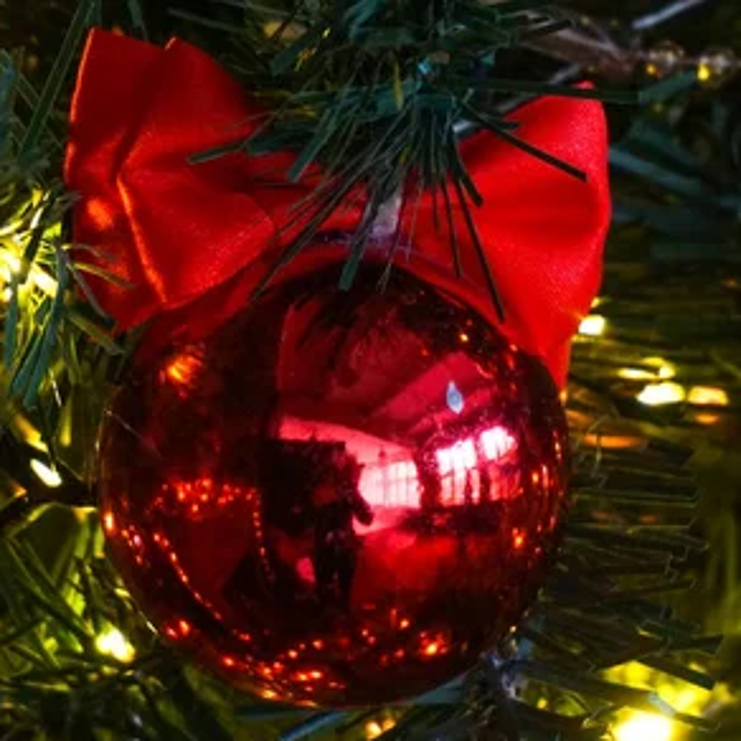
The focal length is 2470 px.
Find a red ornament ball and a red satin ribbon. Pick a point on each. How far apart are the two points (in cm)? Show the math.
Red ornament ball: pixel (336, 491), depth ≈ 39.9 cm
Red satin ribbon: pixel (257, 204), depth ≈ 41.7 cm
Offset in the image plane ≈ 5.0 cm
Depth offset = 41.7 - 39.9 = 1.8 cm
Straight-line distance = sqrt(offset in the image plane^2 + depth offset^2) = sqrt(5.0^2 + 1.8^2) = 5.3 cm
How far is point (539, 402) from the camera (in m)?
0.42
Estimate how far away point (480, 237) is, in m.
0.43
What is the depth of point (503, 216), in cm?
43.2
